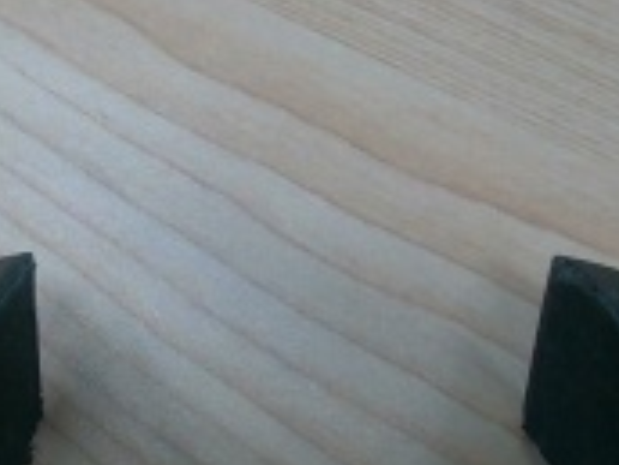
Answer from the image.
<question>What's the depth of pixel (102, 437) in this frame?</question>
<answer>Close to 101 mm.</answer>
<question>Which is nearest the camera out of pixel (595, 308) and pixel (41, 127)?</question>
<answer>Pixel (595, 308).</answer>
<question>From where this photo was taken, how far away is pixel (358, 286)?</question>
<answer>Close to 117 mm.</answer>
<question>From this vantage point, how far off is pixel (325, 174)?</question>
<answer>127 mm, roughly.</answer>
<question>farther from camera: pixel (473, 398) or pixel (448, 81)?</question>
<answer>Pixel (448, 81) lies farther out.</answer>
